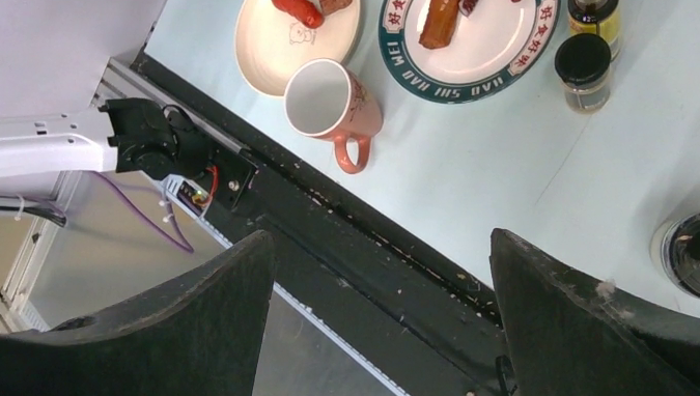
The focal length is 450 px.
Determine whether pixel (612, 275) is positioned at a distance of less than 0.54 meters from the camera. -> yes
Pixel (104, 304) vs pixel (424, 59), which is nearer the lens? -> pixel (424, 59)
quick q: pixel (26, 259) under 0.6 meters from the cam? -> no
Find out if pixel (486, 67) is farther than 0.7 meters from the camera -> no
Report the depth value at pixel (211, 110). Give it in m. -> 0.682 meters
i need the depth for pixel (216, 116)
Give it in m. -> 0.676 meters
